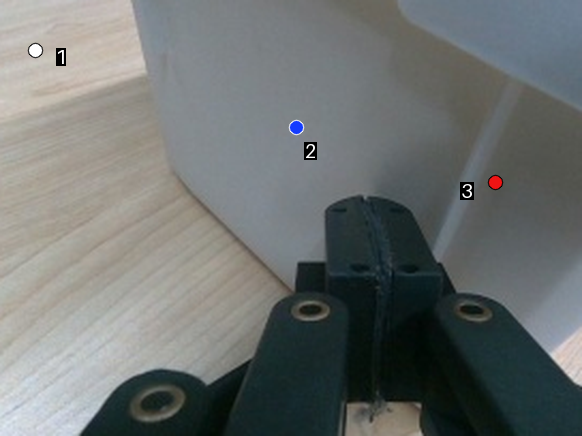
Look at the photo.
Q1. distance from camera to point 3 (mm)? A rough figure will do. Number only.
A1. 80

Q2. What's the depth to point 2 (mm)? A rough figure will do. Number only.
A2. 117

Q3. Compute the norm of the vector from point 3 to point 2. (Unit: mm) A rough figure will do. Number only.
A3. 53

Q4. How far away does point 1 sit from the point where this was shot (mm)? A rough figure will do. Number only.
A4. 268

